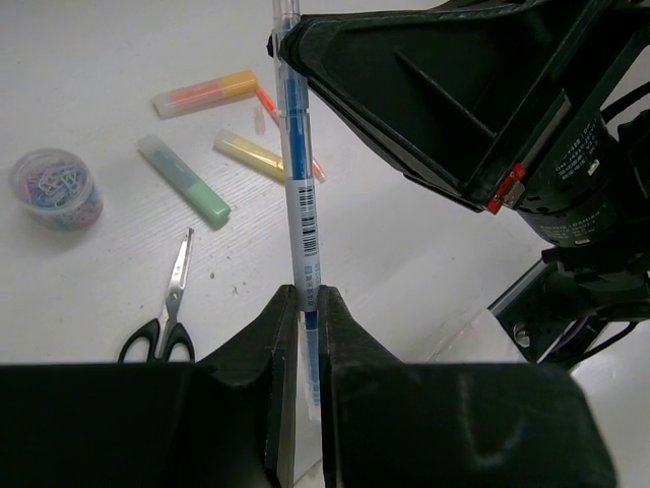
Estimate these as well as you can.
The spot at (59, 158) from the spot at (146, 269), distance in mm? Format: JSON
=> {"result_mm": 122}
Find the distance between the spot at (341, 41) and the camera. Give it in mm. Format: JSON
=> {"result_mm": 118}
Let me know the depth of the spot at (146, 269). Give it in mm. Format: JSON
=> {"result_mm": 382}
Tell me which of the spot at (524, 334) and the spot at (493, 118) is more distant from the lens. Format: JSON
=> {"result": "spot at (524, 334)"}
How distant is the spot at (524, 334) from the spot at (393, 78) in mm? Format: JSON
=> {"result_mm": 449}
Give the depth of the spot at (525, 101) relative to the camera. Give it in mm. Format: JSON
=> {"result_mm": 139}
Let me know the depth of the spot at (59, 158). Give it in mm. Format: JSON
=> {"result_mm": 341}
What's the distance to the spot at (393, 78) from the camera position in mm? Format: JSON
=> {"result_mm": 129}
